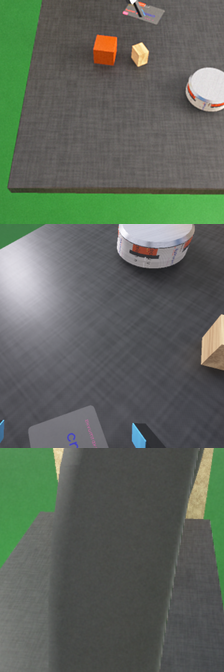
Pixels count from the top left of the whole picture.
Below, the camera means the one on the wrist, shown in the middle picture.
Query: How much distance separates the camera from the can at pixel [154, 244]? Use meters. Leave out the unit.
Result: 0.221
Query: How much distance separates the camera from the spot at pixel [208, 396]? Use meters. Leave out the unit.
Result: 0.170
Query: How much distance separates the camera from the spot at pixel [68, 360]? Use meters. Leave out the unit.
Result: 0.178
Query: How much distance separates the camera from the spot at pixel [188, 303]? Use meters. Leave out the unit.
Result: 0.222
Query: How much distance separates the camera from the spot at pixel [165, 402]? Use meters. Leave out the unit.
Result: 0.164
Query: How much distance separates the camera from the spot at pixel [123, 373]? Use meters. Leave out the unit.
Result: 0.175
